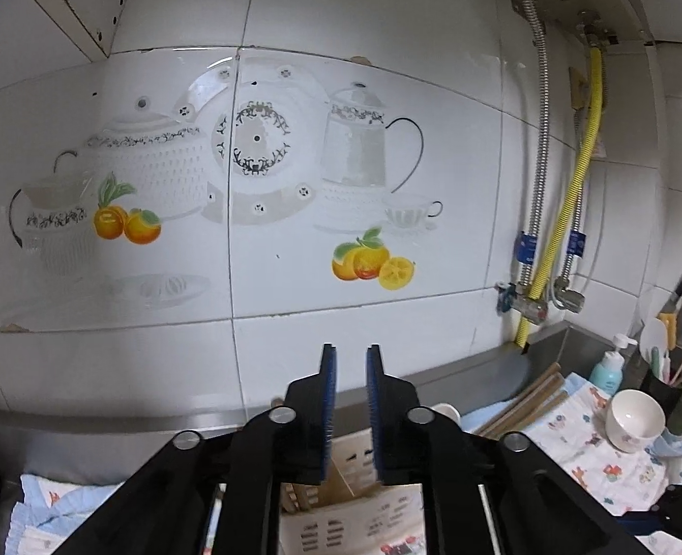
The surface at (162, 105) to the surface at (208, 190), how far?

Straight line: 8.8 cm.

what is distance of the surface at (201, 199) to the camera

It's 24.0 cm away.

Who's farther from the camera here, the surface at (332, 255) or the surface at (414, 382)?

The surface at (414, 382).

